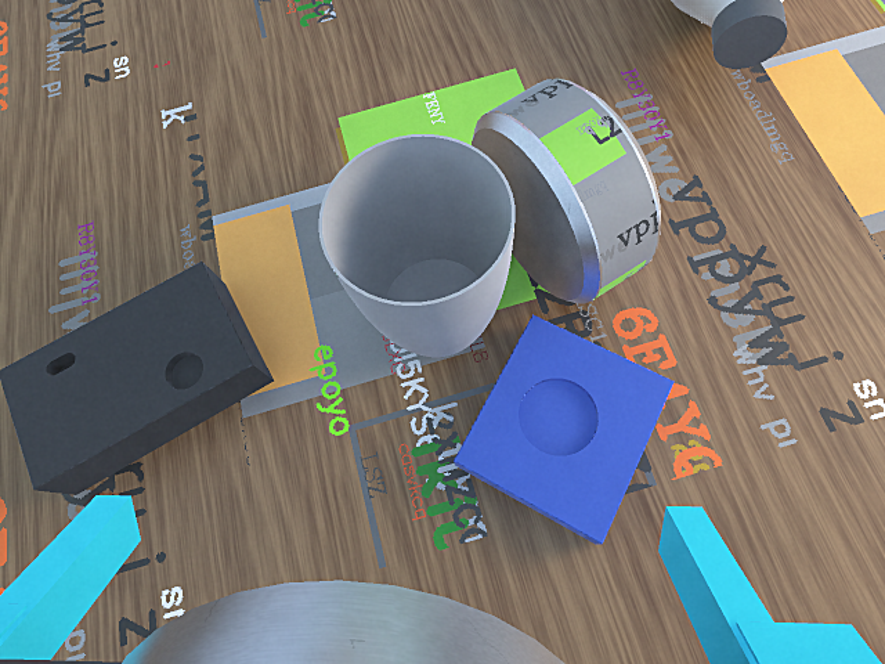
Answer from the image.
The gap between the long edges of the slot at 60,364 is 0.3 inches.
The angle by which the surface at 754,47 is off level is 90 degrees.
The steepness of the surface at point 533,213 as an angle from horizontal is 90 degrees.
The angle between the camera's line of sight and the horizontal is 69 degrees.
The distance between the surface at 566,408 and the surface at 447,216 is 3.7 inches.
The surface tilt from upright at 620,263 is 15 degrees.
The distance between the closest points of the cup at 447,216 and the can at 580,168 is 0.4 inches.
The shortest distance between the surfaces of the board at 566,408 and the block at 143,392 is 3.6 inches.
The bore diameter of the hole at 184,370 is 0.6 inches.
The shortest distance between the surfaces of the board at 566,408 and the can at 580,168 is 0.4 inches.
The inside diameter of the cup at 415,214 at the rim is 2.5 inches.
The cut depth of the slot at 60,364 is 0.3 inches.
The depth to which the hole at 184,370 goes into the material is 0.2 inches.
